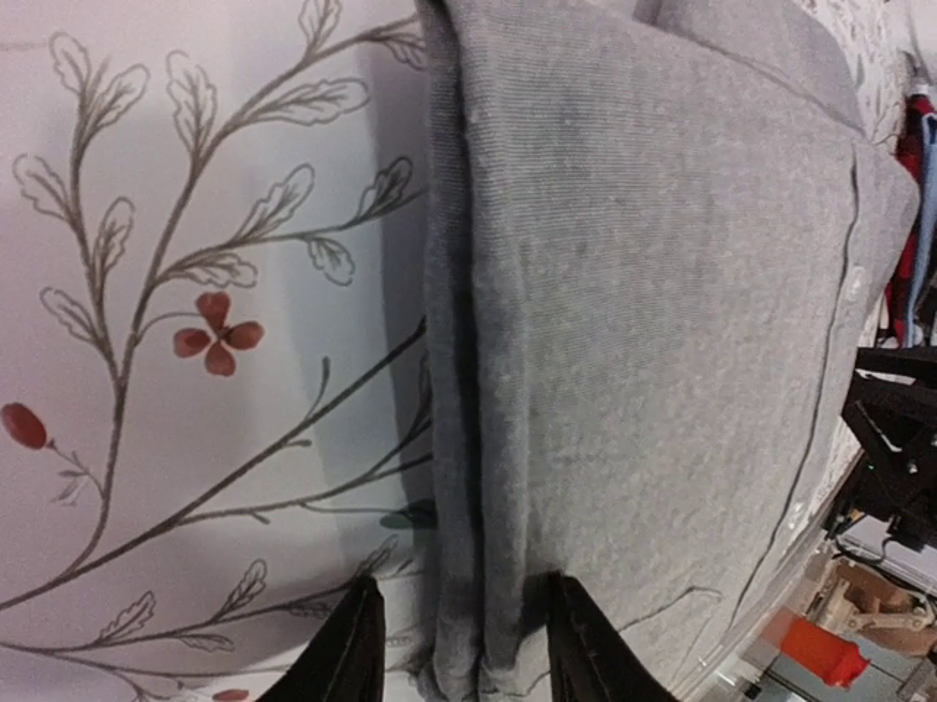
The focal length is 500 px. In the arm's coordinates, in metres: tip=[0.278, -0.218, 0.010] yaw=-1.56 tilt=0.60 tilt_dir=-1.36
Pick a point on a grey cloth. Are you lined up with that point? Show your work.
Grey cloth: at (671, 220)
Where the gripper would land, going straight down: (465, 596)
Offset right in the image: about 0.044 m
Offset up in the image: about 0.074 m
Image right, in the arm's axes = (cos(yaw), sin(yaw)) = (cos(-1.56), sin(-1.56)) = (0.011, -1.000)
Image up, in the arm's axes = (-sin(yaw), cos(yaw)) = (1.000, 0.011)
Move = offset right * image right + offset up * image up = 0.044 * (0.011, -1.000) + 0.074 * (1.000, 0.011) = (0.074, -0.043) m
Target = tip + move = (0.278, -0.218) + (0.074, -0.043) = (0.352, -0.261) m
Length of the move = sqrt(0.074^2 + (-0.043)^2) = 0.086 m
Lined up (within 0.02 m)? 0.086 >= 0.02, so no
